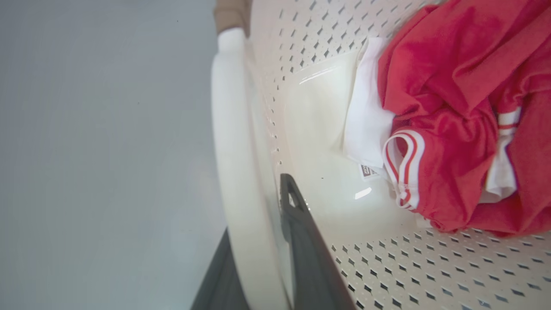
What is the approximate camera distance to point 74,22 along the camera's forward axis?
203 mm

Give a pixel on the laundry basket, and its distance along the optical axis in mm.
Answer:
(431,275), 143 mm

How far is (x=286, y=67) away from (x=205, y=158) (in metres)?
0.12

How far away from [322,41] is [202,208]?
18.5cm

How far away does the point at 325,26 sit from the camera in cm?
14.3

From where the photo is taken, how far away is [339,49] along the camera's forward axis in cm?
17.9

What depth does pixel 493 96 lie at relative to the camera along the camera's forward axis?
143 millimetres

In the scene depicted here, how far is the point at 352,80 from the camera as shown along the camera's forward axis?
7.85 inches

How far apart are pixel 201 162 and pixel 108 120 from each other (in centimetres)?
10.2

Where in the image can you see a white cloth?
(366,116)

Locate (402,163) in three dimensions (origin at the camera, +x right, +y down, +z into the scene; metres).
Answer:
(0.111, 0.014, 0.181)

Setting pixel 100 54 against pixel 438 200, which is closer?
pixel 438 200

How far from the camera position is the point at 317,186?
0.660ft

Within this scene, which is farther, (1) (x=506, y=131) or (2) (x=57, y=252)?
(2) (x=57, y=252)

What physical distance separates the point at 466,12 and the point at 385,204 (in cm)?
16.4

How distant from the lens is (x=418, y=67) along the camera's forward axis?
17.2 centimetres

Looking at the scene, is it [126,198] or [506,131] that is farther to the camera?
[126,198]

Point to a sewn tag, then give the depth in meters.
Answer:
(369, 172), 0.203 meters

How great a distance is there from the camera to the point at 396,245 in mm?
178

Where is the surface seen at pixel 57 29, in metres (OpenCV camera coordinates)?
(-0.220, -0.121, 0.203)
